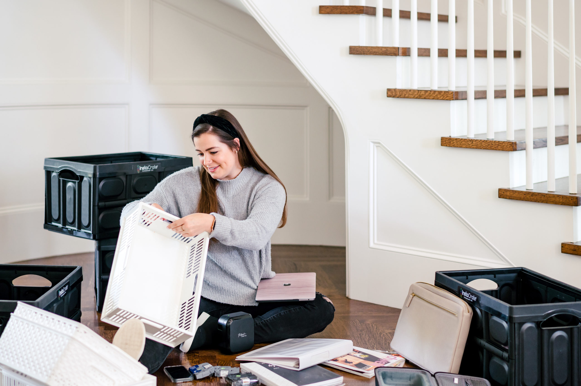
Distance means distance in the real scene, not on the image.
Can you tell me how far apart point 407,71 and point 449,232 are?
78cm

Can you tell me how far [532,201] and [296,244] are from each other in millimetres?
1932

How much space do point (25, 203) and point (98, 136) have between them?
605 millimetres

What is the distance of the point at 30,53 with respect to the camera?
338 centimetres

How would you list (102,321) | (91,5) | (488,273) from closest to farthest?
(488,273)
(102,321)
(91,5)

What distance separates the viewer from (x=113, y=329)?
2355 millimetres

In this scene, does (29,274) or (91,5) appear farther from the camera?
(91,5)

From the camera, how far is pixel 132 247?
1.85 meters

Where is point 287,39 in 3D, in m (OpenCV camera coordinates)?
(-0.01, -0.73, 2.65)

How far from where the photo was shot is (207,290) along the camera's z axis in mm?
2148

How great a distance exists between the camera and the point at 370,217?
8.75 ft

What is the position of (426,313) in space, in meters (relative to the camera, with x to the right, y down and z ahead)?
(0.44, 0.39, 1.79)

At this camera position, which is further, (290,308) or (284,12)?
(284,12)

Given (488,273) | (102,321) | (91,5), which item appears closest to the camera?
(488,273)

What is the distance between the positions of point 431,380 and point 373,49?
1.53 metres

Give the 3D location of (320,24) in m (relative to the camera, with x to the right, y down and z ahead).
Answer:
(0.14, -0.80, 2.63)

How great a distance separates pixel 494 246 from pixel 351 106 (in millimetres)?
903

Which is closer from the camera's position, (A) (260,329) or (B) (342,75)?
(A) (260,329)

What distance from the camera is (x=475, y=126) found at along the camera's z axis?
8.32 ft

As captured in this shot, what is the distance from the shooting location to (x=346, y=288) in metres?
2.89

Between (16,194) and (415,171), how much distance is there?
7.92 feet

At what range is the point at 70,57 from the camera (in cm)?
349

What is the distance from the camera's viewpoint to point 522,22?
3.22 meters
